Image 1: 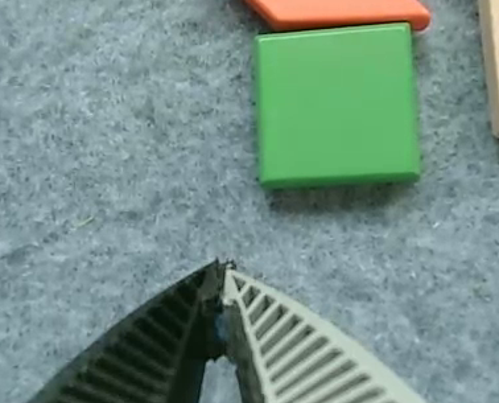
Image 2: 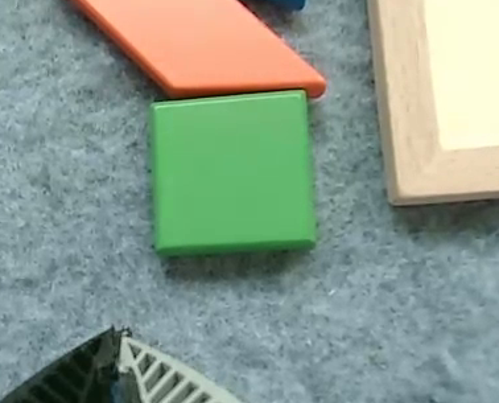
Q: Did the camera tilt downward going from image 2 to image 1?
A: yes
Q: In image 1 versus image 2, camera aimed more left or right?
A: left
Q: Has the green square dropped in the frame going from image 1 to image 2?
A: yes
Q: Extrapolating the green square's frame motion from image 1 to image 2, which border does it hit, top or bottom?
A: bottom
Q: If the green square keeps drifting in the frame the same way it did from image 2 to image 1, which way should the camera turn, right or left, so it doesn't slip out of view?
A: right
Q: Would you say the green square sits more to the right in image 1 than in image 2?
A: yes
